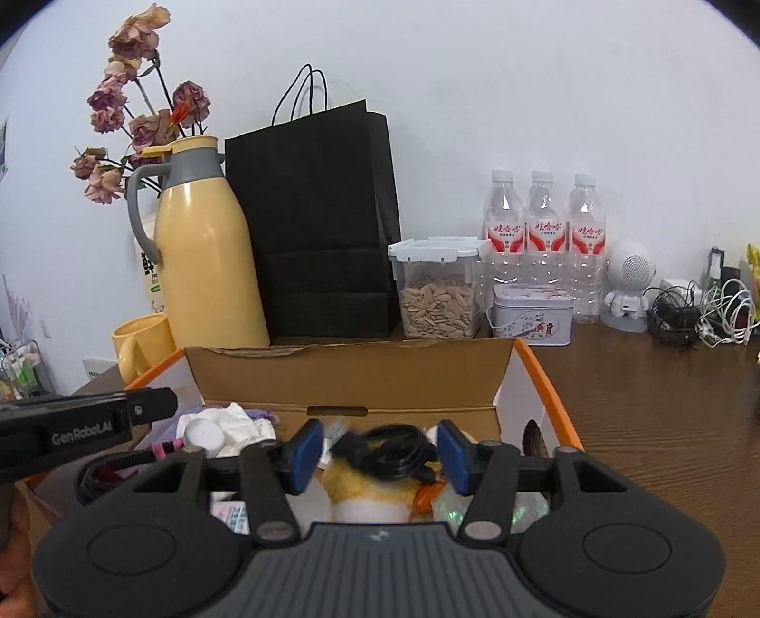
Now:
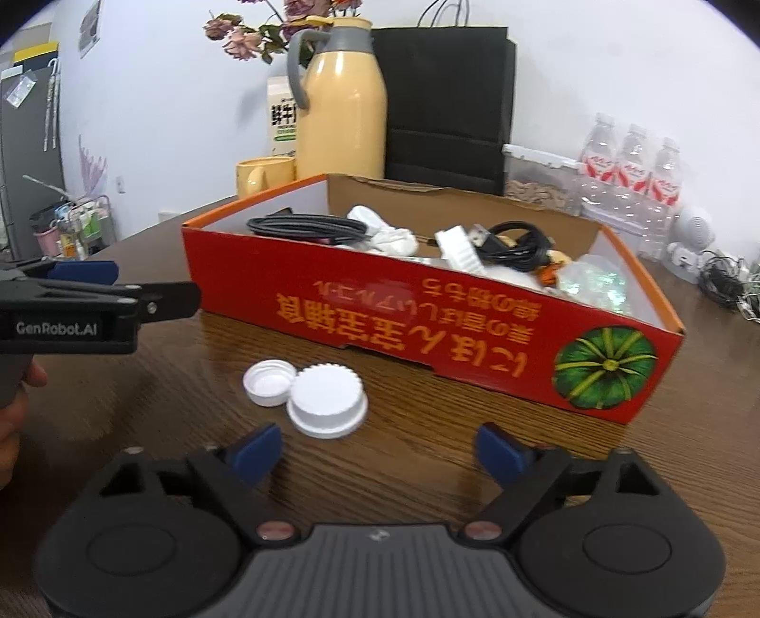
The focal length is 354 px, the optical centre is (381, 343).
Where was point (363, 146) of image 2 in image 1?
[229, 293]
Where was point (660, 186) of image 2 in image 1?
[581, 235]
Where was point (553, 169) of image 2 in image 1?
[448, 264]
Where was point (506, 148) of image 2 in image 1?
[391, 250]
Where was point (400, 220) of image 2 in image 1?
[273, 390]
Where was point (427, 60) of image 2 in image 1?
[286, 164]
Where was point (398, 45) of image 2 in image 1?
[255, 154]
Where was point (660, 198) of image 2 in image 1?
[584, 249]
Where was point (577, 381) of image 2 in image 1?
out of view
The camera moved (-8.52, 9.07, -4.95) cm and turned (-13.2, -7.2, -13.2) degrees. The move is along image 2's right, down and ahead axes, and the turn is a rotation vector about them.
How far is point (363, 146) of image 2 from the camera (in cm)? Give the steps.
In image 1: (229, 293)
Lens distortion: too large to triangulate
Depth ≈ 45.9 cm
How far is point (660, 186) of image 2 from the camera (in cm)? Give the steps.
In image 1: (581, 235)
Lens distortion: too large to triangulate
Depth ≈ 40.2 cm
